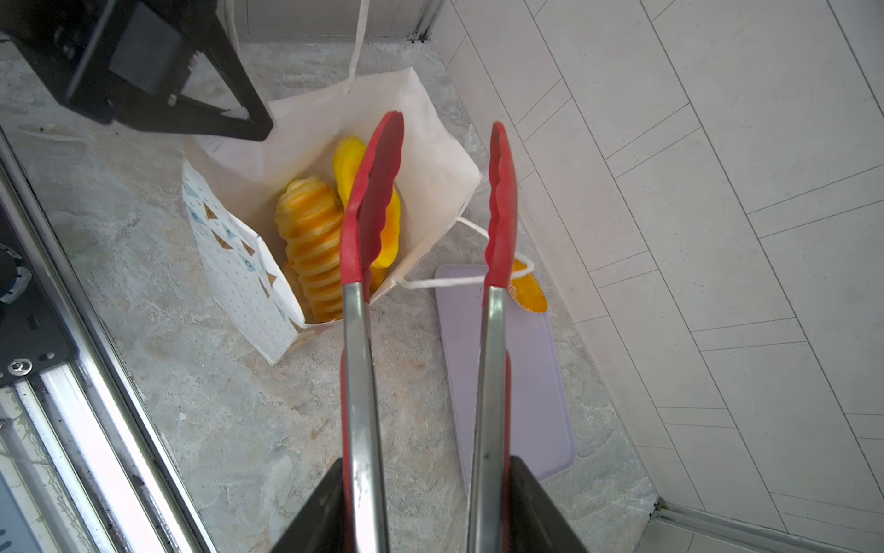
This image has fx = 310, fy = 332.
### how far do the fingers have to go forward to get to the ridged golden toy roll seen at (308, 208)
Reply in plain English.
The ridged golden toy roll is 23.1 centimetres ahead.

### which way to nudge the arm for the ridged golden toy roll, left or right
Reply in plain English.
Looks like left.

